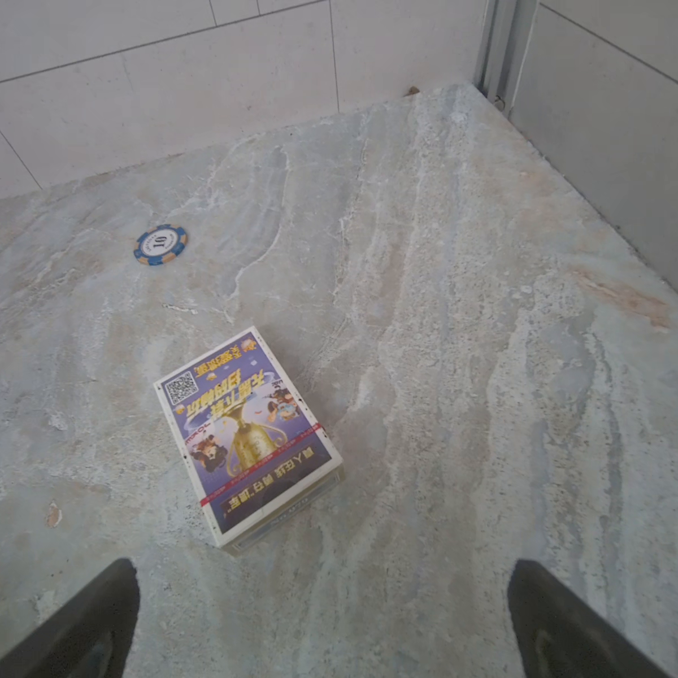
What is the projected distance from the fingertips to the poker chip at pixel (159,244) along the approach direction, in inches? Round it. 9 inches
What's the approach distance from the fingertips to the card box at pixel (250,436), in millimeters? 77 millimeters
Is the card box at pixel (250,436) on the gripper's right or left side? left
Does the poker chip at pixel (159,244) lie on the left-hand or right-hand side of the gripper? left
